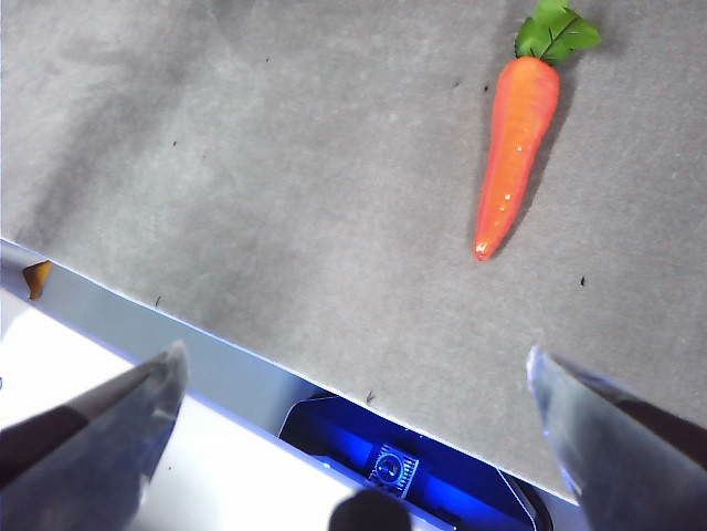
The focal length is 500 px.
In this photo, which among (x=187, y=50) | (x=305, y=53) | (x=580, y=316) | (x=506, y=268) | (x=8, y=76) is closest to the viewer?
(x=580, y=316)

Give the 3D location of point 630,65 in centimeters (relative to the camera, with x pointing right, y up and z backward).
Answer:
(18.7, 13.8, -34.9)

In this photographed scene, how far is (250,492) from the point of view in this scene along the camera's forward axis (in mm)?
364

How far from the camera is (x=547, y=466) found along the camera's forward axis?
0.30 m

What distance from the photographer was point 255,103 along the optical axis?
0.47 metres

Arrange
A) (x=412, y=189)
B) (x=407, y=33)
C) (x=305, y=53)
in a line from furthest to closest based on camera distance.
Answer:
(x=305, y=53), (x=407, y=33), (x=412, y=189)

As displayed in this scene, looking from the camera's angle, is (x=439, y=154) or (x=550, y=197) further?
(x=439, y=154)

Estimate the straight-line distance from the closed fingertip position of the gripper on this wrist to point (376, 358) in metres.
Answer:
0.23

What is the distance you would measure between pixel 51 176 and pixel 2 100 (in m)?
0.18

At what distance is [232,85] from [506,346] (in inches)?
13.93

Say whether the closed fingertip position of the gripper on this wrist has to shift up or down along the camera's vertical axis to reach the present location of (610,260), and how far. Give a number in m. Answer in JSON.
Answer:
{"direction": "up", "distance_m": 0.028}

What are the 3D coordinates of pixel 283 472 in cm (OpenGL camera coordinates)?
(-5.7, -15.0, -35.9)

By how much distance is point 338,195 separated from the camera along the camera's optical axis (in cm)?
40.7

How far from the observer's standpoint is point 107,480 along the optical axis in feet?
0.31

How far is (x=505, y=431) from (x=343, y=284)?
0.15m

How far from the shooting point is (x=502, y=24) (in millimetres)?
396

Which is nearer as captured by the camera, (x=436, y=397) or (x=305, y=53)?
(x=436, y=397)

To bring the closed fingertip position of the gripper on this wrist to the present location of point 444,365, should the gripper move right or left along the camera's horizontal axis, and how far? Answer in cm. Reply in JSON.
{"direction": "right", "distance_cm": 5.7}

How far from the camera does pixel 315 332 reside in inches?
15.10

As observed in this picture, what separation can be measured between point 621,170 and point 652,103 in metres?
0.05

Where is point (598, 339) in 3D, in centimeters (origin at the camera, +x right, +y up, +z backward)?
(14.6, -4.7, -31.0)

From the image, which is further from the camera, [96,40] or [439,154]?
[96,40]

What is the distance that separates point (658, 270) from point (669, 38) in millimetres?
166

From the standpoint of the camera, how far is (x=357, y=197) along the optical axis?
40.0cm

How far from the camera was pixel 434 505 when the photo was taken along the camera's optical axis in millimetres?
897

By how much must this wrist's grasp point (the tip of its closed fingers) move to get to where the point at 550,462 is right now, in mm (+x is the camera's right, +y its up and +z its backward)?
(114, -95, -169)

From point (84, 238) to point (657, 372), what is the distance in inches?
19.93
